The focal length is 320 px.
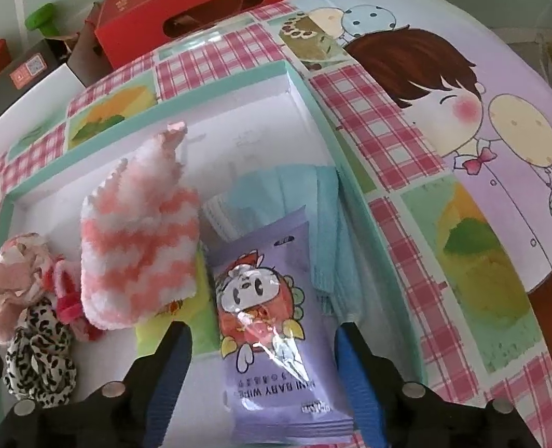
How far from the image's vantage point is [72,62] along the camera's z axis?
336 millimetres

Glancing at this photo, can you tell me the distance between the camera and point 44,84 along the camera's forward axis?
0.33 meters

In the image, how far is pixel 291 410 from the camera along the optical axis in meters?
0.11

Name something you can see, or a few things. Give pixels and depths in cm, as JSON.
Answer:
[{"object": "light blue cloth", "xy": [326, 231], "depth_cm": 15.0}, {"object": "tray", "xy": [254, 122], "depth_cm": 22.5}]

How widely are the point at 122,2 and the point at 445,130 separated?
489 mm

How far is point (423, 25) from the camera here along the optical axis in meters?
0.24

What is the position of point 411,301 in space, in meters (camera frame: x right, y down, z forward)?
(0.070, 0.038, 0.150)

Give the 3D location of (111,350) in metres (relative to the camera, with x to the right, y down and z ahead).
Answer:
(-0.102, 0.078, 0.169)

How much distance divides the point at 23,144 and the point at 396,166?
1.391ft

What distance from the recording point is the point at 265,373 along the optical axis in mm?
121

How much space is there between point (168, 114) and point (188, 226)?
12.8 centimetres

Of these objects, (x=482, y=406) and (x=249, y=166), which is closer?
(x=482, y=406)

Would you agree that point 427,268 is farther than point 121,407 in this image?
Yes

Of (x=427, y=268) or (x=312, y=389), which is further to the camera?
(x=427, y=268)

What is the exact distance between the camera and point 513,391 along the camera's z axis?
11.4 cm

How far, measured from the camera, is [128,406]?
6.6cm

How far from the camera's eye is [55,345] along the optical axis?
154 mm

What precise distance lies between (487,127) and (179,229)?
0.676 feet
